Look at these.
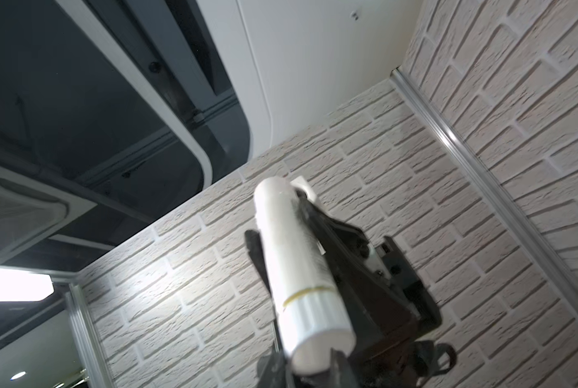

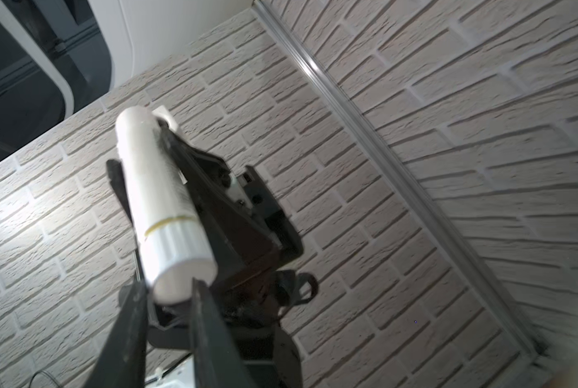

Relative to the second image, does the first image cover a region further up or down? up
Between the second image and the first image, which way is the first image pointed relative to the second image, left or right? left
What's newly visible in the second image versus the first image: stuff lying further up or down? down
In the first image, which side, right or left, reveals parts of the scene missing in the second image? left
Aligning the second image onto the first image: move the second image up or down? down
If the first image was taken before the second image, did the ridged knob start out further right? yes
